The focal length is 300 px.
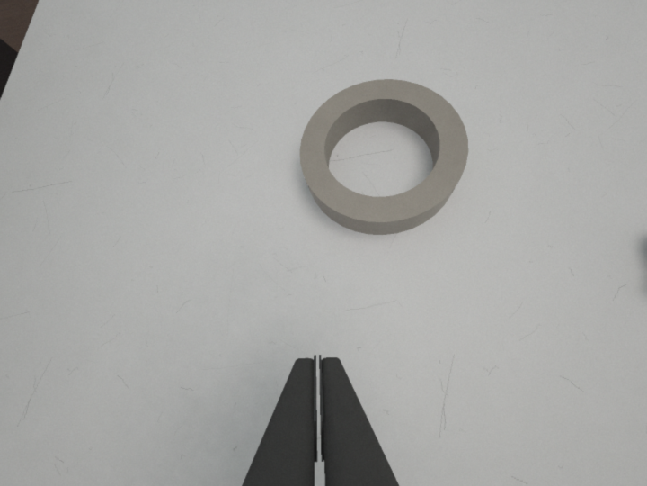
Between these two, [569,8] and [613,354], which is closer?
[613,354]

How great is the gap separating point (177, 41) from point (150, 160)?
134 mm

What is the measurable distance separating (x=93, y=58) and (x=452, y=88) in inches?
13.79

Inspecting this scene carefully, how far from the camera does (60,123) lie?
0.285 meters

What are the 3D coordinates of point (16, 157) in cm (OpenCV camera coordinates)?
(-28.7, -8.0, 28.0)

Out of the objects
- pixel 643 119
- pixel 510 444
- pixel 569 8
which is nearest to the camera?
pixel 510 444

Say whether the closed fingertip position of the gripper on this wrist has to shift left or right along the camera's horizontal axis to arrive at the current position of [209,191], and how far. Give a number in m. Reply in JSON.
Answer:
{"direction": "left", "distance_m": 0.088}

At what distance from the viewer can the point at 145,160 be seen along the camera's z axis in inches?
10.10

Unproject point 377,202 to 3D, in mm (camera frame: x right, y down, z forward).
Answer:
(34, -25, 188)

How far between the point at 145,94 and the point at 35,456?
0.291 meters

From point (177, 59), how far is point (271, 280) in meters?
0.241

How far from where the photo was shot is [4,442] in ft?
0.660

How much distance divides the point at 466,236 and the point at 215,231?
7.03 inches

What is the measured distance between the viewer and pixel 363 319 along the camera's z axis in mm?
191

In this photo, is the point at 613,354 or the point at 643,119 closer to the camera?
the point at 613,354

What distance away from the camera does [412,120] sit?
21.9 centimetres

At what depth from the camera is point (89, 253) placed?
236 millimetres

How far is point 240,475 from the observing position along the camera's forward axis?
17.5cm

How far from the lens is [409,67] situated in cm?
24.6

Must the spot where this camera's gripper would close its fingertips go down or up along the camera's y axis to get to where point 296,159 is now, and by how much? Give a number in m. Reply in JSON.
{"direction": "up", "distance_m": 0.114}

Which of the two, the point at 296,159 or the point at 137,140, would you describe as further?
the point at 137,140

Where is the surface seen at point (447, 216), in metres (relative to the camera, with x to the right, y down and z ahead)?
(0.085, -0.018, 0.203)

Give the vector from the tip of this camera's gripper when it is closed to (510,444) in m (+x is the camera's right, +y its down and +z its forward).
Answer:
(0.103, 0.059, 0.047)

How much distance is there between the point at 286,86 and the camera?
25.8 cm

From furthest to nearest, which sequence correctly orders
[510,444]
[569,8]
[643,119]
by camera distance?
[569,8]
[643,119]
[510,444]

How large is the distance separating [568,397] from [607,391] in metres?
0.020

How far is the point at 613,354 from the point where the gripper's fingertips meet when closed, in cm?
17.2
